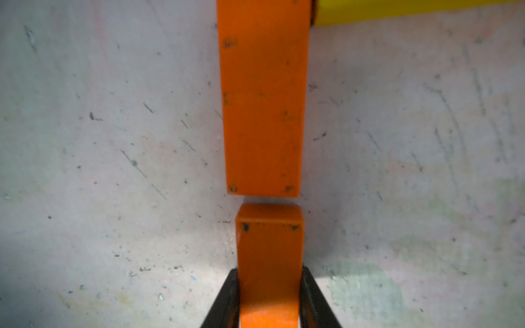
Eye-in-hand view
Please state the horizontal and vertical adjustment that aligns the gripper's axis with the held orange block located at (270, 249).
Shift it 0.2 cm to the right and 2.4 cm up.
How far must the end effector travel sideways and vertically to aim directly at the yellow block located at (397, 11)?
It needs 4.4 cm to the right and 10.5 cm up.
How far forward is the yellow block located at (397, 11), measured from the fingertips along where the gripper points?
Looks like 1.5 cm.
